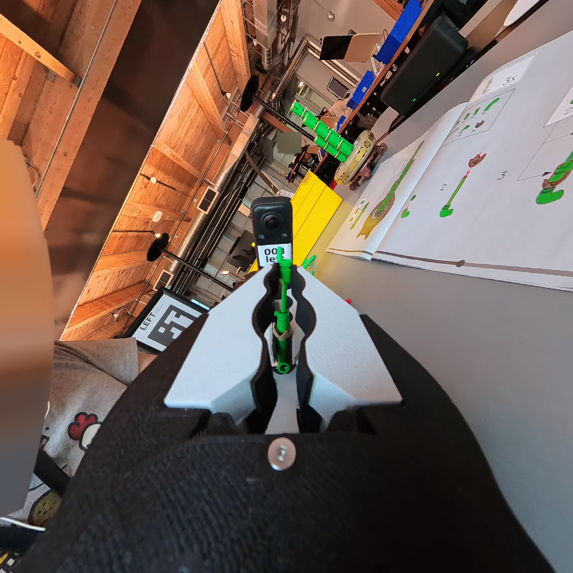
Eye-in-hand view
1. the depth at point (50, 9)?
2.14 metres
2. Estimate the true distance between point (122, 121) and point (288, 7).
4.42 metres
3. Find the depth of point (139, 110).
2.55 metres
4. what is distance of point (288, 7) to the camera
4.55 metres
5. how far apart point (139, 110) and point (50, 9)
0.90 metres
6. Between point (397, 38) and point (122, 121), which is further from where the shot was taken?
point (122, 121)
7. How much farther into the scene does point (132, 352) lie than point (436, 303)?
0.26 metres
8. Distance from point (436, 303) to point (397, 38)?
2.36 metres
